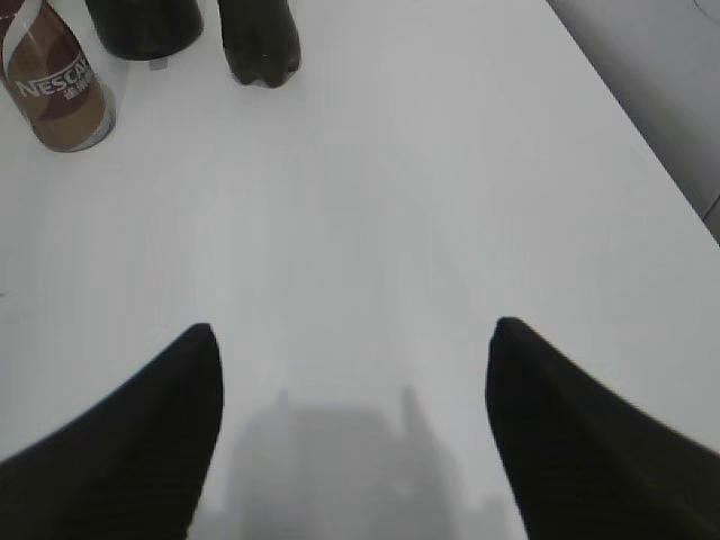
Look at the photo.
Between the spot at (138, 478) and the spot at (217, 143), the one closer to the camera is the spot at (138, 478).
Of the spot at (324, 73) and the spot at (569, 372), the one farther from the camera is the spot at (324, 73).
The distance between the camera and the spot at (158, 438) comes out to 8.6 centimeters.
The distance between the lens and the spot at (354, 282) is 32.8 centimeters.
From the spot at (569, 372) to the spot at (324, 73) it is 39.6 centimeters.
The spot at (540, 90) has a depth from the camera of 42.4 centimeters.
The Euclidean distance from the spot at (138, 478) to the spot at (540, 90) measures 41.4 centimeters.
